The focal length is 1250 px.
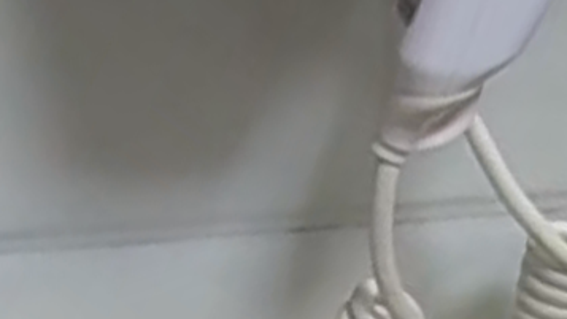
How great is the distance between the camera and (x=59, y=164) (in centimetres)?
36.6

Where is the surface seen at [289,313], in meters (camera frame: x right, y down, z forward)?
(0.002, 0.049, 0.400)

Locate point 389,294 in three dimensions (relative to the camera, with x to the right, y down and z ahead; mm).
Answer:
(26, 34, 312)

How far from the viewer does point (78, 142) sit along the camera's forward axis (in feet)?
1.187

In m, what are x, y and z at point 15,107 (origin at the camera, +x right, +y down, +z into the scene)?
(-0.078, -0.015, 0.361)

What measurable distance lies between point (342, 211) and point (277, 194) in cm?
2.1

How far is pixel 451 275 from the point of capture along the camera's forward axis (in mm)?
393

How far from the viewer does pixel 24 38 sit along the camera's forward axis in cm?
35.2

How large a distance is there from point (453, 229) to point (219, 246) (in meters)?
0.072

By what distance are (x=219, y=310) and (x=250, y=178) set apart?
59 mm

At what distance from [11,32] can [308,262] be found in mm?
114

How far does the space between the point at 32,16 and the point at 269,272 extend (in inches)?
4.25

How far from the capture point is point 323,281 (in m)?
0.391

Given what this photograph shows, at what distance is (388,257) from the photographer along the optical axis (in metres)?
0.308

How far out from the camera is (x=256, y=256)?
15.19 inches

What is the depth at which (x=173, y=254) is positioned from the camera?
0.388 m

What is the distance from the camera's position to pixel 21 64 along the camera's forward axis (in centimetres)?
35.6
